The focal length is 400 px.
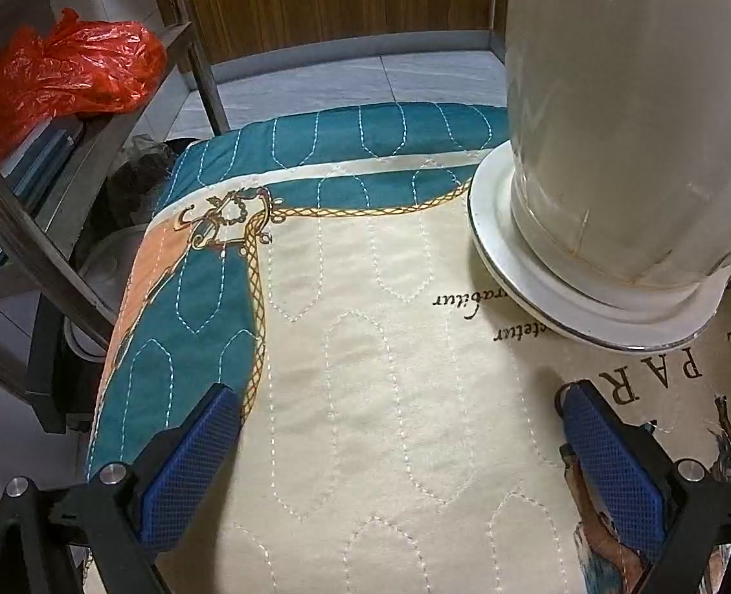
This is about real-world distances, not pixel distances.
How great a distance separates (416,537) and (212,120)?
83.8 cm

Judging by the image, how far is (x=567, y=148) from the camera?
0.071 meters

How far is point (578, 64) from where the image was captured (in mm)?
55

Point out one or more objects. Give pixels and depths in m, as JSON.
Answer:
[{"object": "holder", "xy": [682, 102], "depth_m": 0.043}]

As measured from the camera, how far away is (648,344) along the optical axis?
0.093 metres

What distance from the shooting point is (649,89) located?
0.046 metres

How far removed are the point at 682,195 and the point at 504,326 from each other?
0.249 feet

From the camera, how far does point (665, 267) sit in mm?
76

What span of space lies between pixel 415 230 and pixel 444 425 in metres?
0.072

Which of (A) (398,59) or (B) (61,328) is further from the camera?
(A) (398,59)

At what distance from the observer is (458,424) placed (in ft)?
0.358

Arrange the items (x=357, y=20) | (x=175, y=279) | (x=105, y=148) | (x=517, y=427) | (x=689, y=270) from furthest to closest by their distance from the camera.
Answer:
(x=357, y=20) → (x=105, y=148) → (x=175, y=279) → (x=517, y=427) → (x=689, y=270)

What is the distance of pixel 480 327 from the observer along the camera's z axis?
125mm

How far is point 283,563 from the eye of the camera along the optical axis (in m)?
0.090

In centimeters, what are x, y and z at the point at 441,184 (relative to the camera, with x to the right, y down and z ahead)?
(3.1, -4.6, 15.6)

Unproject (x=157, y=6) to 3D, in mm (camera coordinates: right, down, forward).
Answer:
(-776, -1010, 996)

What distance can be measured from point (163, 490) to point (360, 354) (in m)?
0.072

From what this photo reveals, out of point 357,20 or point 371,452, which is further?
point 357,20
